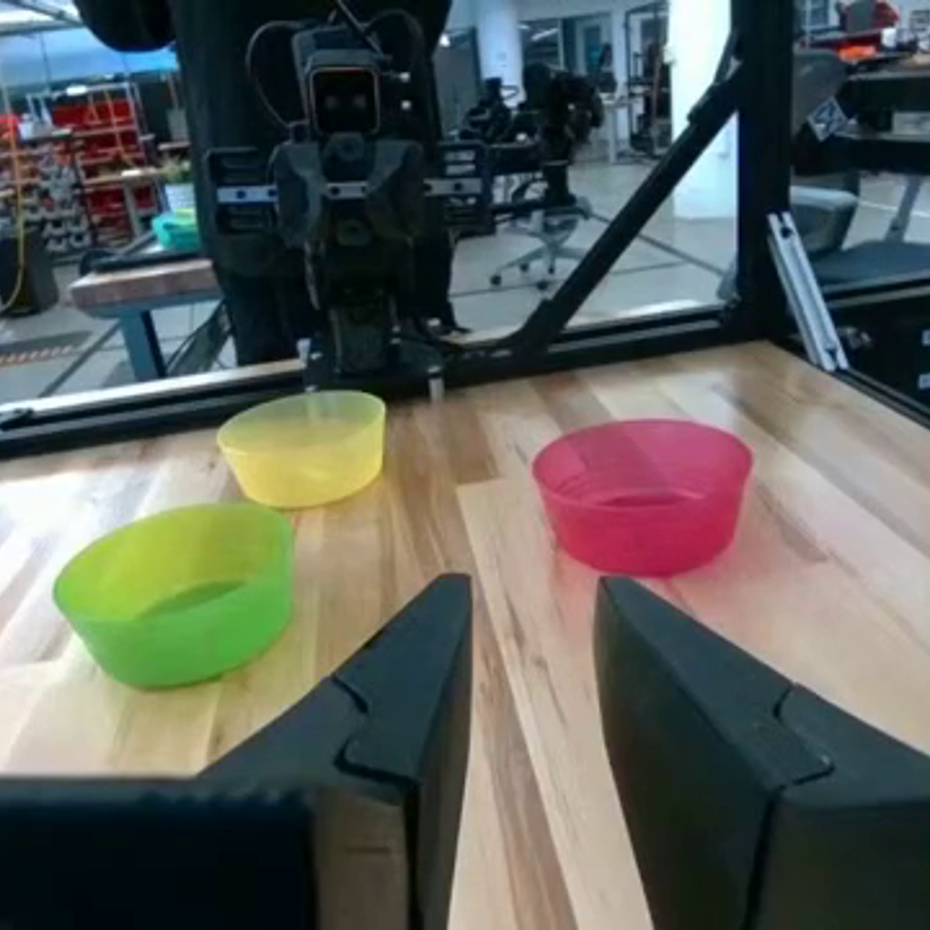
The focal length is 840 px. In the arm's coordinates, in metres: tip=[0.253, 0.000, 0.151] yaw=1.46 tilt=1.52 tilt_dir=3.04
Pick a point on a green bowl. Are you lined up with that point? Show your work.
Green bowl: pixel (187, 621)
Going straight down, the gripper lands: below the image
Error right in the image ≈ -0.158 m
Error up in the image ≈ 0.228 m
Image right, in the arm's axes = (cos(yaw), sin(yaw)) = (cos(1.46), sin(1.46)) = (0.111, 0.994)
Image up, in the arm's axes = (-sin(yaw), cos(yaw)) = (-0.994, 0.111)
Move = error right × image right + error up × image up = -0.158 × (0.111, 0.994) + 0.228 × (-0.994, 0.111) = (-0.244, -0.132) m
New position = tip + move = (0.253, 0.000) + (-0.244, -0.132) = (0.009, -0.132) m
Length of the move = √((-0.244)² + (-0.132)²) = 0.277 m
Lined up (within 0.02 m)? 0.277 ≥ 0.02, so no
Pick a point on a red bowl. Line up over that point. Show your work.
Red bowl: pixel (639, 479)
Going straight down, the gripper lands: below the image
Error right in the image ≈ 0.072 m
Error up in the image ≈ 0.382 m
Image right, in the arm's axes = (cos(yaw), sin(yaw)) = (cos(1.46), sin(1.46)) = (0.111, 0.994)
Image up, in the arm's axes = (-sin(yaw), cos(yaw)) = (-0.994, 0.111)
Move = error right × image right + error up × image up = 0.072 × (0.111, 0.994) + 0.382 × (-0.994, 0.111) = (-0.372, 0.114) m
New position = tip + move = (0.253, 0.000) + (-0.372, 0.114) = (-0.119, 0.114) m
Length of the move = √((-0.372)² + 0.114²) = 0.389 m
Lined up already (within 0.02 m)? 0.389 ≥ 0.02, so no
